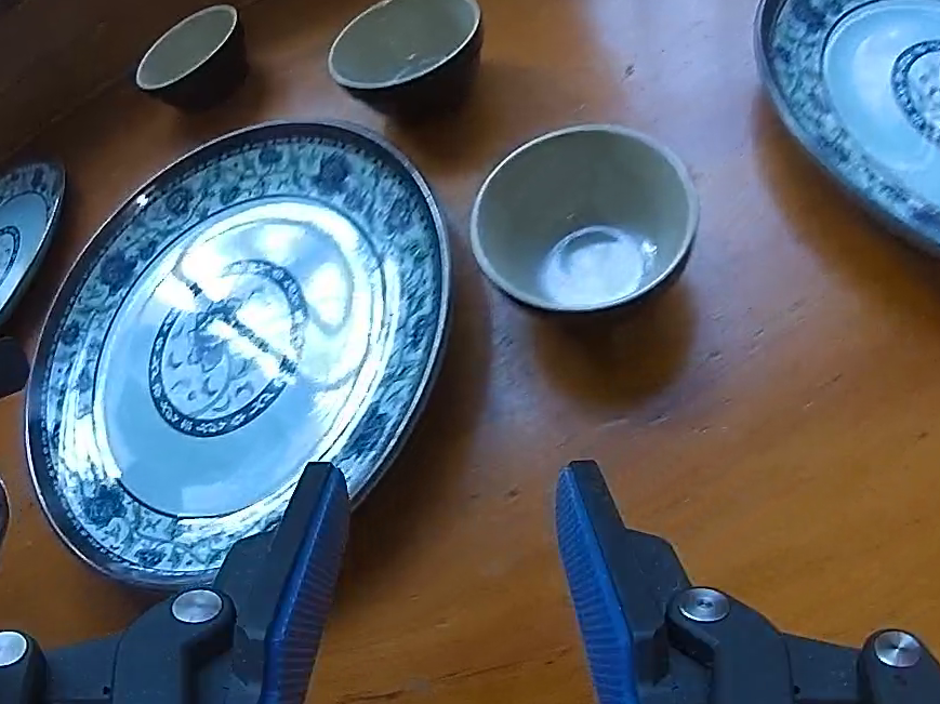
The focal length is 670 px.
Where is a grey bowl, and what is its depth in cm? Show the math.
Position in the image: (583, 224)
Endpoints: (584, 125), (584, 314)
Apparent span = 314 - 125 = 189 px
Real span ~ 5.0 cm
Distance = focal length * real span / apparent span = 670 * 5.0 / 189 = 17.7 cm
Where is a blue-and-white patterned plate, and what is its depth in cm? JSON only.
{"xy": [252, 321], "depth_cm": 20.7}
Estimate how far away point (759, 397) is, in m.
0.155
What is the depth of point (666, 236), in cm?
16.2
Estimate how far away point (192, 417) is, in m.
0.196
